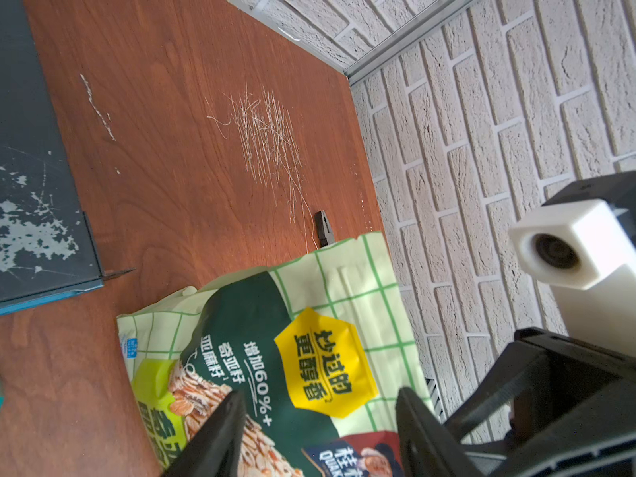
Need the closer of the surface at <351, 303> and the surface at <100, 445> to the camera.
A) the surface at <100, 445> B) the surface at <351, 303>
B
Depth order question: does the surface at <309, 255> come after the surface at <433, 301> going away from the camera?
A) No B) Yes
A
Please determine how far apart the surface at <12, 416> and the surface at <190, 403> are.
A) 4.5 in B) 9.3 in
A
